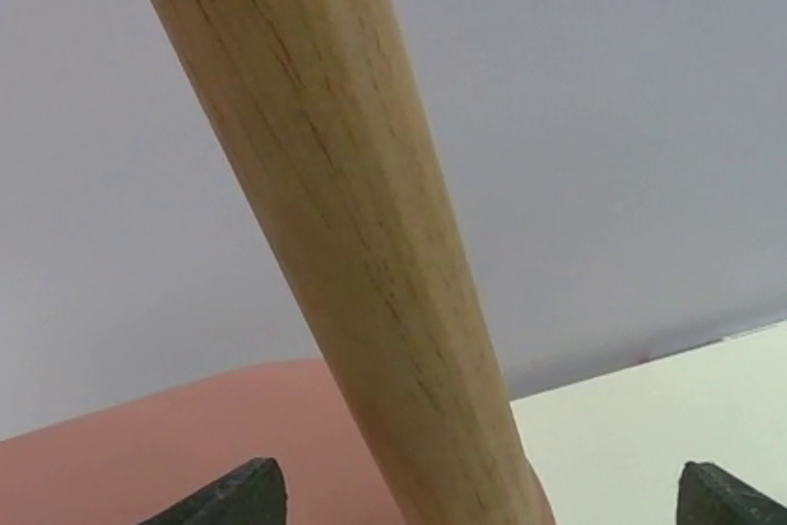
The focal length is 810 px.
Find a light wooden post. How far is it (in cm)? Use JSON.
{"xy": [273, 6], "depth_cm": 9.8}
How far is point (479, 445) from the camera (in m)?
0.158
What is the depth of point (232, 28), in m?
0.099
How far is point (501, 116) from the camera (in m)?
0.393
